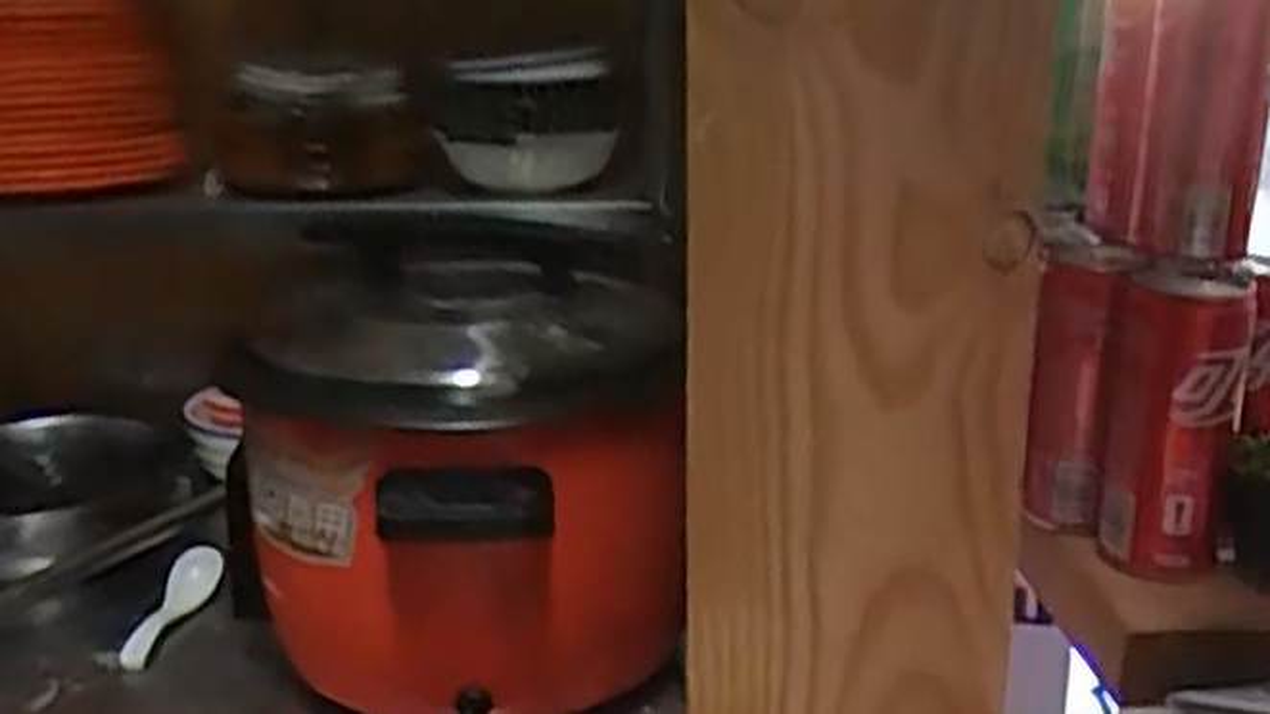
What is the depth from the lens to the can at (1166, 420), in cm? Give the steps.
Edges: (1190, 264), (1139, 575)
True span parallel to the image plane ≈ 15.4 cm
Span in the image = sqrt((1190 - 1139)^2 + (575 - 264)^2) = 315 px
Focal length ≈ 1310 px
Distance from the camera = focal length * true span / span in the image = 1310 * 15.4 / 315 = 64.0 cm
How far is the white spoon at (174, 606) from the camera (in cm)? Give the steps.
Edges: (214, 545), (136, 671)
True span parallel to the image plane ≈ 11.2 cm
Span in the image = sqrt((214 - 136)^2 + (671 - 545)^2) = 148 px
Distance from the camera = focal length * true span / span in the image = 1310 * 11.2 / 148 = 99.1 cm
